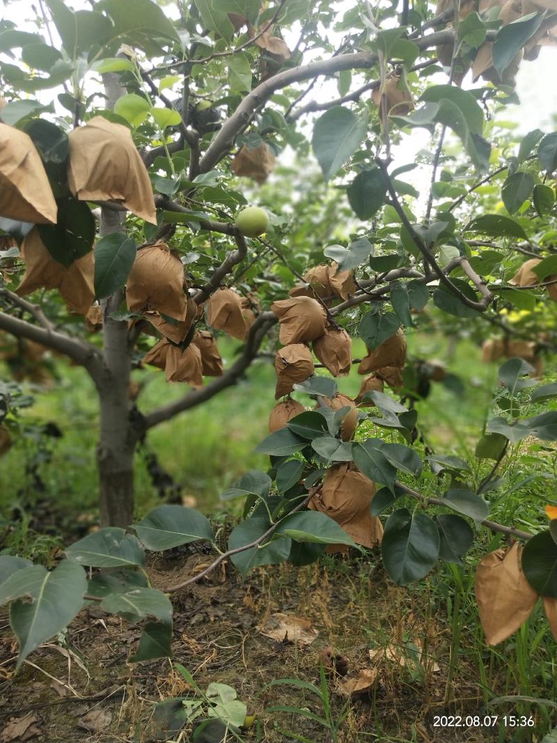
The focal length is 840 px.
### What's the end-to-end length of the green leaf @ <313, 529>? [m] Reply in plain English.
Roughly 0.11 meters.

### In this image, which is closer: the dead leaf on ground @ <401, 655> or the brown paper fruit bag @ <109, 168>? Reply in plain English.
The closer one is the brown paper fruit bag.

